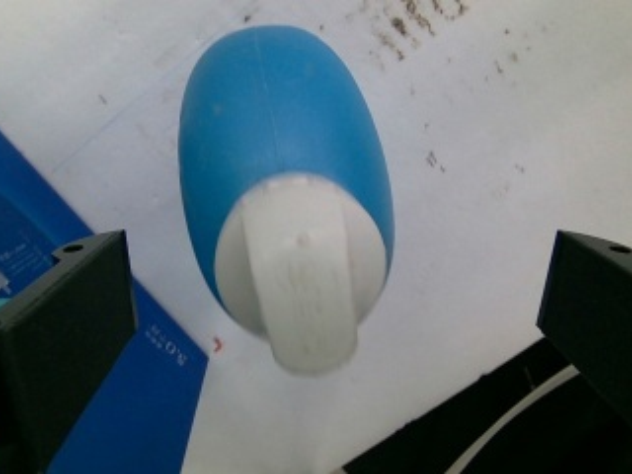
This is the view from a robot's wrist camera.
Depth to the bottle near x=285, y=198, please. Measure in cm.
That's 7.8 centimetres.
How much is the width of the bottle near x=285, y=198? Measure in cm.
About 4.9 centimetres.
